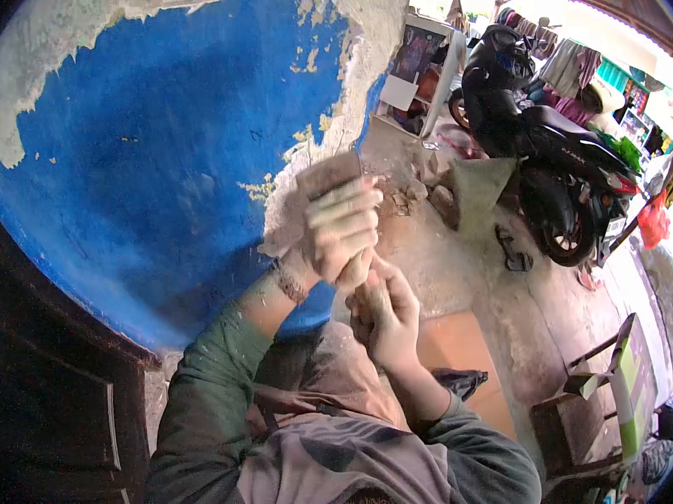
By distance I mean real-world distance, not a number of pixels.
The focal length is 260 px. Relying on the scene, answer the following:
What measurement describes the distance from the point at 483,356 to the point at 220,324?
3.089ft

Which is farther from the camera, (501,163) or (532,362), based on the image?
(501,163)

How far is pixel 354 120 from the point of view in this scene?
0.757 ft

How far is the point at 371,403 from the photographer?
19.12 inches

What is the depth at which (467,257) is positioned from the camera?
1.135m

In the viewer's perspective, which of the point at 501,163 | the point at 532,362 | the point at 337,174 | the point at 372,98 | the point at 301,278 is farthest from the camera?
the point at 501,163

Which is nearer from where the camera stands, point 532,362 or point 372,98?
point 372,98

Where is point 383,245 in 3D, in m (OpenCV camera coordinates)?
(0.194, -0.026, 1.053)

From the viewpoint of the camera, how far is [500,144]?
1.443 metres

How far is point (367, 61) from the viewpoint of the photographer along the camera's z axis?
18.0 centimetres

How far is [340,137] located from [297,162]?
0.175ft

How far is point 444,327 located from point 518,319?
443 mm

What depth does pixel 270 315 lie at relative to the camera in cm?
28.9

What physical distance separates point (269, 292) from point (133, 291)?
327 millimetres

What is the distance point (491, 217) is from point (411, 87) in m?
0.994

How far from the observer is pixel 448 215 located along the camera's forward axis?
1191 mm

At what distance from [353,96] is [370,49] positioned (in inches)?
1.97

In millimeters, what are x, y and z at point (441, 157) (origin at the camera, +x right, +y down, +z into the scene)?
(594, -534, 1317)

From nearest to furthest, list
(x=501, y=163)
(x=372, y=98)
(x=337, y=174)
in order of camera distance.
(x=372, y=98), (x=337, y=174), (x=501, y=163)

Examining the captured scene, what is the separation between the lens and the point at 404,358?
246mm

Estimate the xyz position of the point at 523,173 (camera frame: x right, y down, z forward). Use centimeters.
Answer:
(111.3, -46.0, 120.1)

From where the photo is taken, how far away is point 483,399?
754 mm
